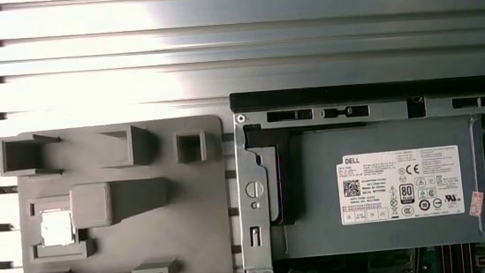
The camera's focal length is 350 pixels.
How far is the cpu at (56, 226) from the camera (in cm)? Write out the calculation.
Real size ≈ 3.5 cm
Endpoints: (55, 211), (58, 245)
Size in the image = √((58 - 55)² + (245 - 211)²) = 34 px
Distance from the camera = focal length × real size / size in the image = 350 × 3.5 / 34 = 36.0 cm
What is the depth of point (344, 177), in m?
0.218
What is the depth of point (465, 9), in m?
0.382
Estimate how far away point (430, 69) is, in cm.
37.9
